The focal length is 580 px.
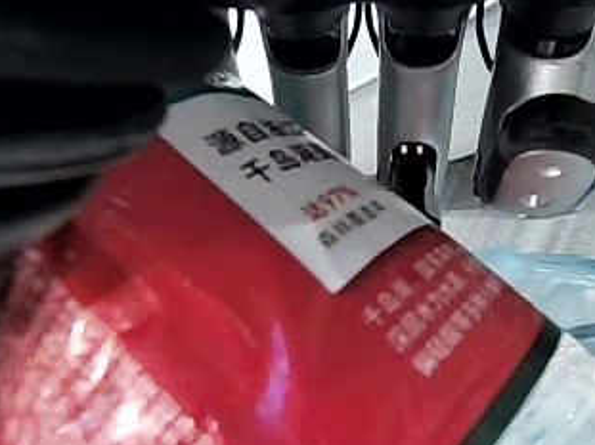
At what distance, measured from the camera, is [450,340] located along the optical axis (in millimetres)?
67

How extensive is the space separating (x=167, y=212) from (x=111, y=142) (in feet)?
0.07

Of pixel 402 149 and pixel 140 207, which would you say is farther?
pixel 402 149

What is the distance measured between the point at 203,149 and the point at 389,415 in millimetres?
43

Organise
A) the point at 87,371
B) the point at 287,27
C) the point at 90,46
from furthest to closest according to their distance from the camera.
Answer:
the point at 287,27 > the point at 87,371 > the point at 90,46

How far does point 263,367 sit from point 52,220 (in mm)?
27

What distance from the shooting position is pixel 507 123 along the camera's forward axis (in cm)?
10.9

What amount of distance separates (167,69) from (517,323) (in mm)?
49

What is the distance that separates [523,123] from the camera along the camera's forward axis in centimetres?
10.7

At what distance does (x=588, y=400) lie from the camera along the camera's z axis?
0.06 metres

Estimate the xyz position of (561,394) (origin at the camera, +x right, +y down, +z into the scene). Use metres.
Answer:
(0.030, 0.020, 0.064)

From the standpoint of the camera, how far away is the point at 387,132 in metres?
0.13

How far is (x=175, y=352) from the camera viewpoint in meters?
0.07

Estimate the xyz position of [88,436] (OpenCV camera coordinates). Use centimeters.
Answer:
(-2.3, 2.5, 7.1)

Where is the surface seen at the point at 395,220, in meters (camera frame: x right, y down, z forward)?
(0.013, 0.000, 0.077)

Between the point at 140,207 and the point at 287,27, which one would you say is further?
the point at 287,27

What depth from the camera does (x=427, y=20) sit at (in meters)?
0.10

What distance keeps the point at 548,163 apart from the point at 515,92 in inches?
0.60

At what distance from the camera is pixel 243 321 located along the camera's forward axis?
0.224 feet

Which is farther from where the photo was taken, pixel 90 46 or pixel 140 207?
pixel 140 207

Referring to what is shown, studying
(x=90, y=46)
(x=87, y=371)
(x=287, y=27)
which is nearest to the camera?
(x=90, y=46)

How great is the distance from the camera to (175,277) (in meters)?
0.07
